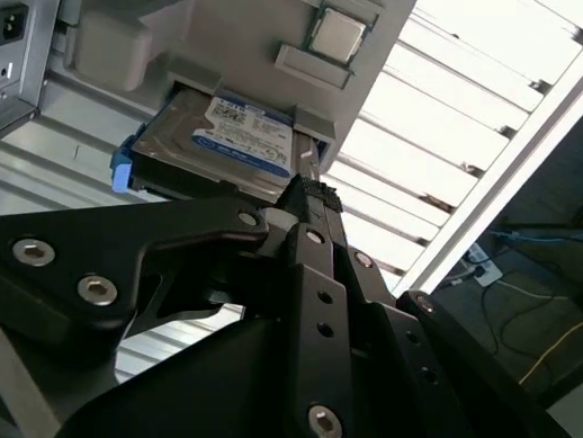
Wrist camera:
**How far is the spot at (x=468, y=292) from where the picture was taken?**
149.7 cm.

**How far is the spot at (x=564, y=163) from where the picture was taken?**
124.9 cm.

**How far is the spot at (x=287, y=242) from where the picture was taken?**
11.9 cm.

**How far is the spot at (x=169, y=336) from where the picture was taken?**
49.4 cm.

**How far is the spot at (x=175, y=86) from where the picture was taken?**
30.9 cm.

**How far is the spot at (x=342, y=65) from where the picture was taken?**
33.1 cm.

